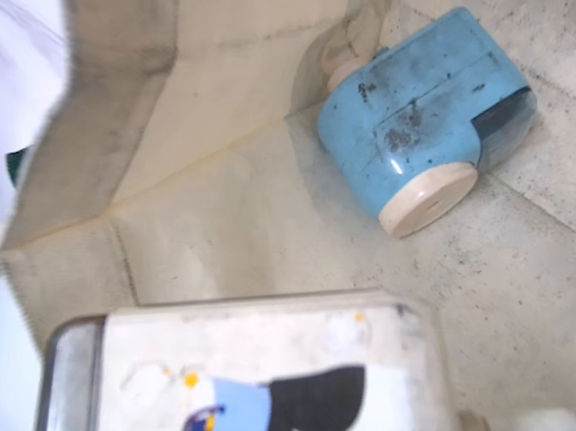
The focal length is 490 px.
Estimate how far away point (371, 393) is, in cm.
7.0
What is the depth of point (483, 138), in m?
0.212
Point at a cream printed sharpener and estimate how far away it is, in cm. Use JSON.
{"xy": [248, 420], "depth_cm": 6.9}
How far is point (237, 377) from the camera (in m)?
0.071
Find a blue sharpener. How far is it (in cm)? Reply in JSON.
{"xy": [422, 117], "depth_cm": 21.2}
